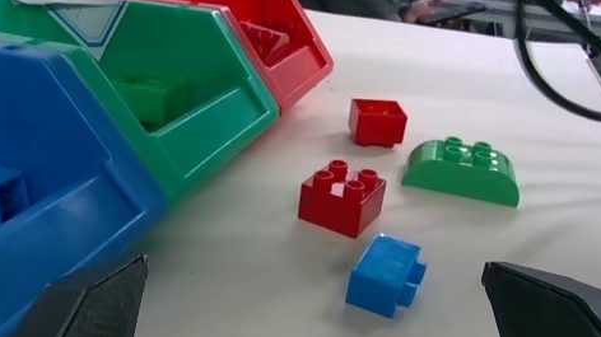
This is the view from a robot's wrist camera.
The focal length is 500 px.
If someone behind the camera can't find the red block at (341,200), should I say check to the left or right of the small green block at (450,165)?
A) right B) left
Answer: B) left
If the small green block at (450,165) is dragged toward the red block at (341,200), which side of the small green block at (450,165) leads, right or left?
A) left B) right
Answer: A) left
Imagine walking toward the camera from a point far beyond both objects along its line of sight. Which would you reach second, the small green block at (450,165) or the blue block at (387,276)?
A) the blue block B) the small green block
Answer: A) the blue block
